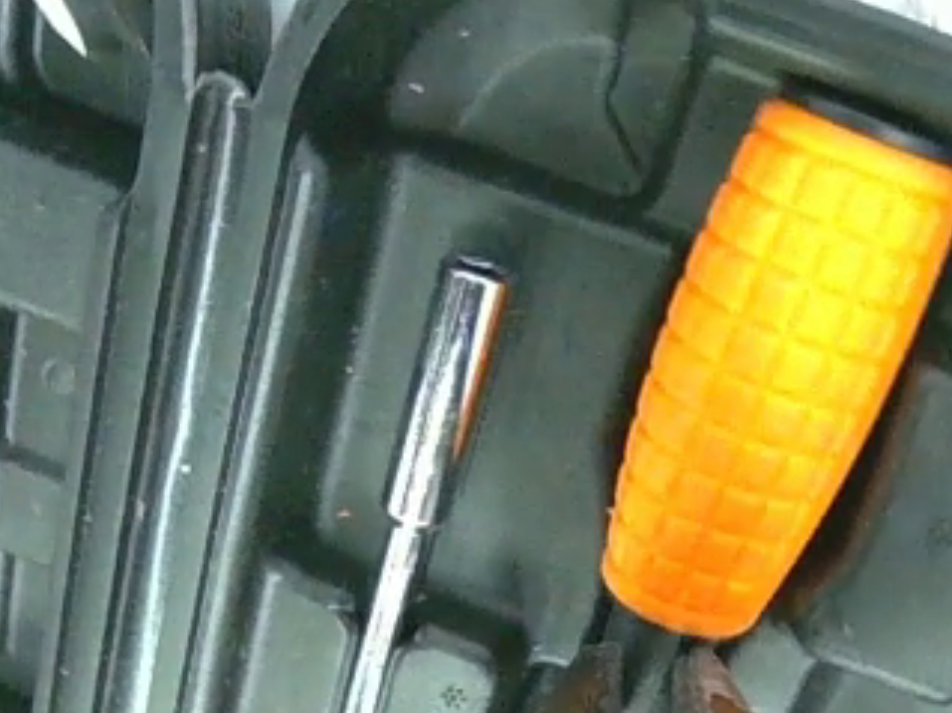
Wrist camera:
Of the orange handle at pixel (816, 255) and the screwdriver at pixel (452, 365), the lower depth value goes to the orange handle.
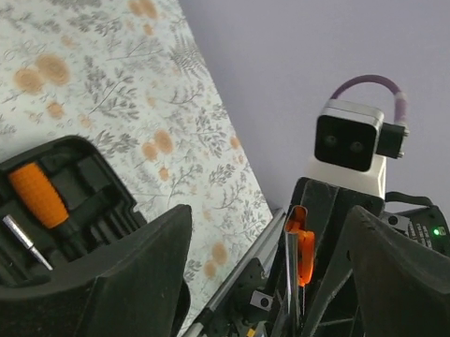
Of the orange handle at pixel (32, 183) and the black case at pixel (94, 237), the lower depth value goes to the orange handle.
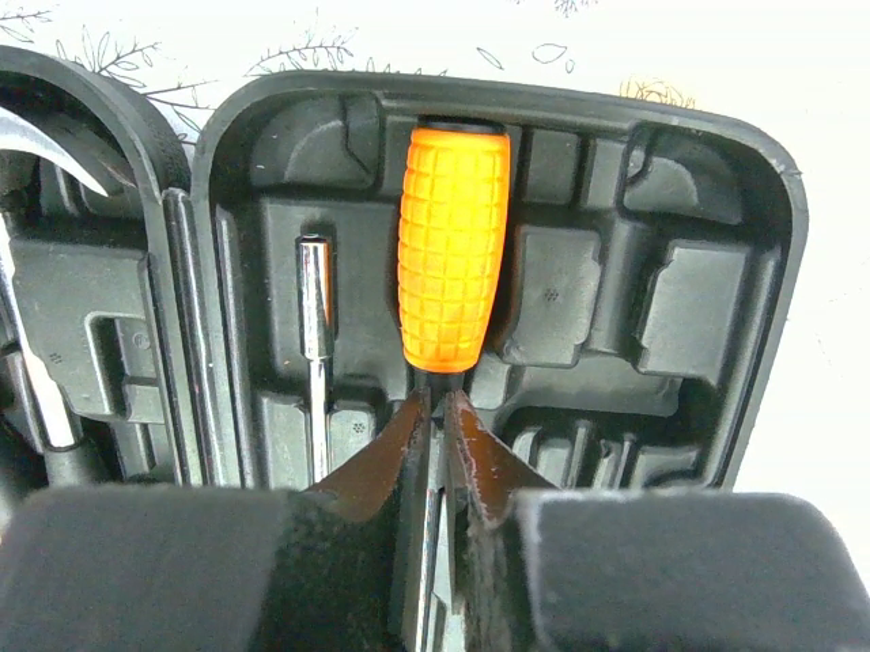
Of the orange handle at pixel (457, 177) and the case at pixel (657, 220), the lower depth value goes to the orange handle.
